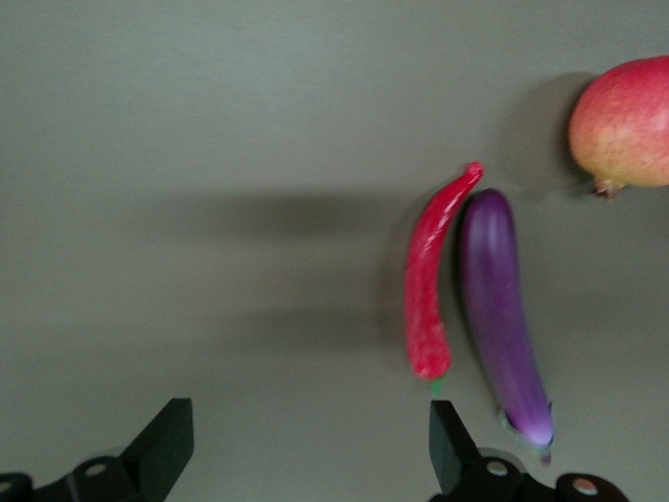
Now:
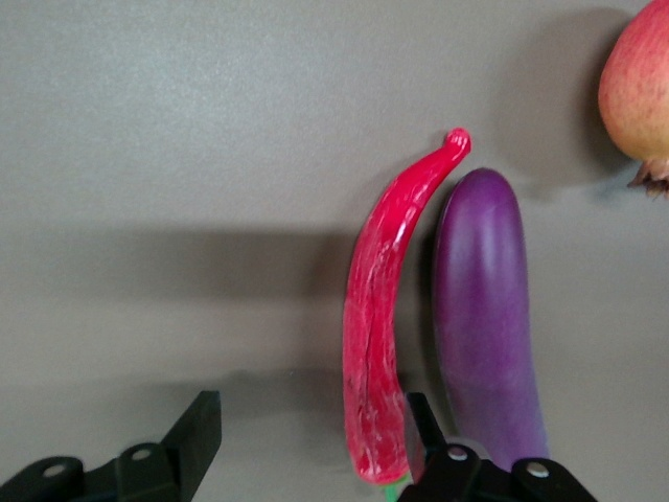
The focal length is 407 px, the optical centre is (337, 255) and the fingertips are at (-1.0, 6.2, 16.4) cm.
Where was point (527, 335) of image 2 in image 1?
[518, 288]
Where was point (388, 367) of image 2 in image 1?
[433, 309]
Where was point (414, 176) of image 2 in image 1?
[446, 195]
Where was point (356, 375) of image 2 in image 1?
[414, 314]
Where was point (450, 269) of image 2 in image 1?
[469, 251]
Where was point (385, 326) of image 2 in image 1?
[431, 285]
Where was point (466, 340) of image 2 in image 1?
[480, 292]
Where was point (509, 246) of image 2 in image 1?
[506, 237]
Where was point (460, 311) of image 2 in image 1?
[476, 275]
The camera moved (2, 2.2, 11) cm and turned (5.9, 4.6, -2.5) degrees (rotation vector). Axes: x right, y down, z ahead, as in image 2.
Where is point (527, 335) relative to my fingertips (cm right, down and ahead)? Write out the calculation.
In image 1: (518, 288)
Lens distortion: small
With the camera's turn undone = (518, 288) rotated by (-5.9, -4.6, 2.5) degrees = (480, 336)
Disparity in x = 480 - 527 = -47 px
Pixels from centre = 480 - 337 = 143 px
Depth = (focal length * move right - pixels from centre * move ahead) / disparity = (407 * 2 - 143 * 11) / (-47) = (814 - 1573) / (-47) = -759 / (-47) = 16.1 cm
Right of the camera = (x - centre x) * depth / focal length = (527 - 337) * 16.1 / 407 = 7.5 cm
Down from the camera = (y - centre y) * depth / focal length = (335 - 255) * 16.1 / 407 = 3.2 cm
From the fingertips = (right, down, depth) - fingertips = (7.5, 3.2, 16.1) - (-1.0, 6.2, 16.4) = (8.5, -3.0, -0.3) cm
Would the fingertips close on that exact spot? no
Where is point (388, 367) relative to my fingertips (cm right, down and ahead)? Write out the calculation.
In image 1: (433, 309)
Lens distortion: small, but the parallax is too slight for a reliable depth
Depth ~ 16.8 cm
Right of the camera = (x - centre x) * depth / focal length = (388 - 337) * 16.8 / 407 = 2.1 cm
Down from the camera = (y - centre y) * depth / focal length = (367 - 255) * 16.8 / 407 = 4.6 cm
From the fingertips = (right, down, depth) - fingertips = (2.1, 4.6, 16.8) - (-1.0, 6.2, 16.4) = (3.1, -1.6, 0.4) cm
Would the fingertips close on that exact spot? maybe
